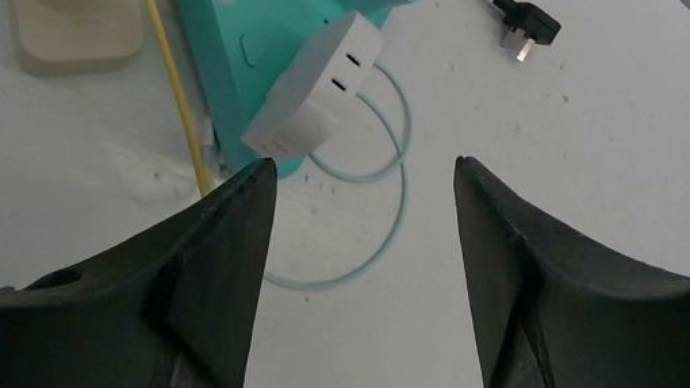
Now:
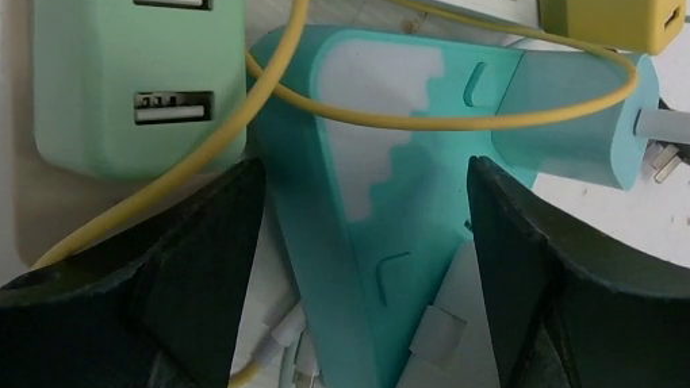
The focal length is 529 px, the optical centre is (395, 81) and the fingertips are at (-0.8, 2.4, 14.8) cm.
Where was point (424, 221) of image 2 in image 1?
[278, 22]
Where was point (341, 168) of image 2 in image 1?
out of view
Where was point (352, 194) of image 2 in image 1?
out of view
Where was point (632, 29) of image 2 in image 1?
out of view
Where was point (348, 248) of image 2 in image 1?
[219, 24]
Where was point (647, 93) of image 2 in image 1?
out of view
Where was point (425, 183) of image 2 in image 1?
out of view
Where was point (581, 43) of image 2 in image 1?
out of view
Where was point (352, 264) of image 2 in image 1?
[222, 34]
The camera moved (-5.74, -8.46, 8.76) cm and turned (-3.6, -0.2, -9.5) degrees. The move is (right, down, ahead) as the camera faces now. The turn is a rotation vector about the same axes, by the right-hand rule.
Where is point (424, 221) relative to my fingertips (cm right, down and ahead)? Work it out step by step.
Same point in image 1: (278, 22)
Lens distortion: small
Corrected for the turn = (278, 22) rotated by (3.6, 0.2, 9.5) degrees = (293, -30)
Parallax in y = -30 − 221 = -251 px
Pixels from centre = -30 − 81 = -111 px
Depth = (focal length × move down − pixels from centre × move ahead) ÷ parallax = (529 × (-8.46) − (-111) × 8.76) ÷ (-251) = (-4475.34 − (-972.36)) ÷ (-251) = -3502.98 ÷ (-251) = 14.0 cm
Right of the camera = (x − centre x) × depth ÷ focal length = (424 − 395) × 14.0 ÷ 529 = 0.8 cm
Down from the camera = (y − centre y) × depth ÷ focal length = (221 − 81) × 14.0 ÷ 529 = 3.7 cm
Offset = (right, down, depth) − fingertips = (0.8, 3.7, 14.0) − (-0.8, 2.4, 14.8) = (1.6, 1.3, -0.8) cm
Would the fingertips close on that exact spot? yes
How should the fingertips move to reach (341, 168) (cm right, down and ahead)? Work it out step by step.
Same point in image 1: out of view, so can't triangulate
Depth ≈ 12.8 cm
Right of the camera = (x − centre x) × depth ÷ focal length = (341 − 395) × 12.8 ÷ 529 = -1.3 cm
Down from the camera = (y − centre y) × depth ÷ focal length = (168 − 81) × 12.8 ÷ 529 = 2.1 cm
Offset = (right, down, depth) − fingertips = (-1.3, 2.1, 12.8) − (-0.8, 2.4, 14.8) = (-0.5, -0.3, -2.0) cm
Would the fingertips close on that exact spot? maybe
